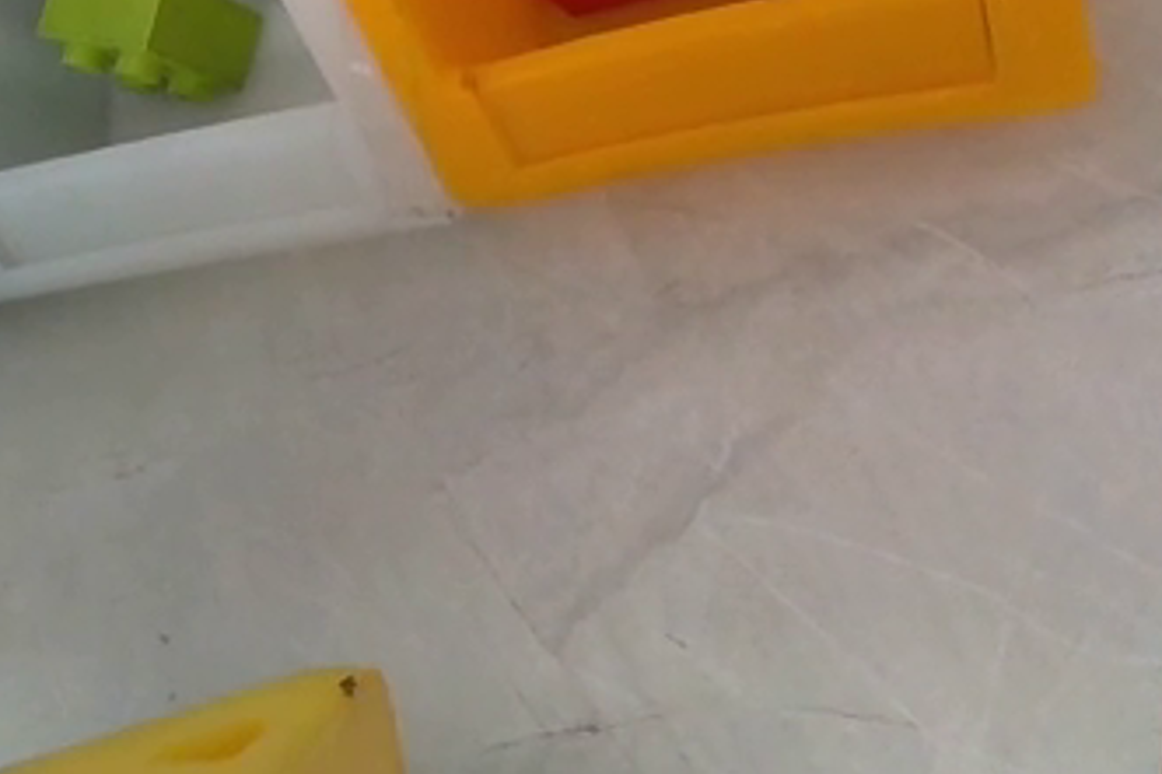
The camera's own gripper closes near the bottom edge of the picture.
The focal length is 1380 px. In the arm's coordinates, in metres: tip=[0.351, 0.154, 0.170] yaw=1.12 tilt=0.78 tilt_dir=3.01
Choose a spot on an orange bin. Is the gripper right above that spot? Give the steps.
Orange bin: at (701, 92)
Spot straight below the gripper: (1055, 655)
Offset right in the picture ≈ -0.049 m
Offset up in the picture ≈ 0.094 m
Picture right, in the arm's axes = (cos(yaw), sin(yaw)) = (cos(1.12), sin(1.12)) = (0.436, 0.900)
Picture up, in the arm's axes = (-sin(yaw), cos(yaw)) = (-0.900, 0.436)
Move = offset right * picture right + offset up * picture up = -0.049 * (0.436, 0.900) + 0.094 * (-0.900, 0.436) = (-0.106, -0.003) m
Target = tip + move = (0.351, 0.154) + (-0.106, -0.003) = (0.245, 0.151) m
Distance to move = sqrt((-0.106)^2 + (-0.003)^2) = 0.106 m
Lined up (within 0.02 m)? 0.106 >= 0.02, so no
